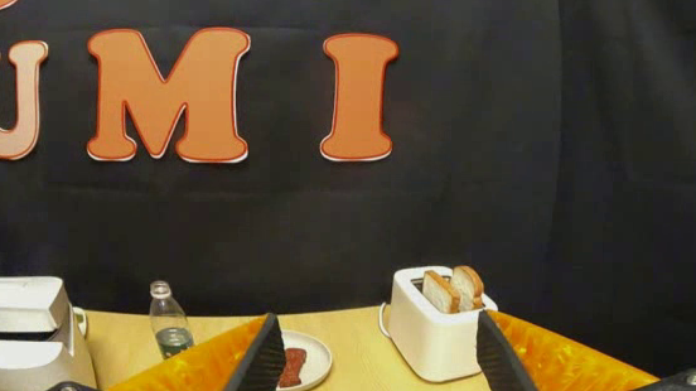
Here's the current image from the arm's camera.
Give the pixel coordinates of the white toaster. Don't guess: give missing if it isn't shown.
[434, 327]
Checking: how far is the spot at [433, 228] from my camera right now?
93.3 centimetres.
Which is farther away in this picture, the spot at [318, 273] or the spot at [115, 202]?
The spot at [318, 273].
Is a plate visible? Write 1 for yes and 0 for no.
1
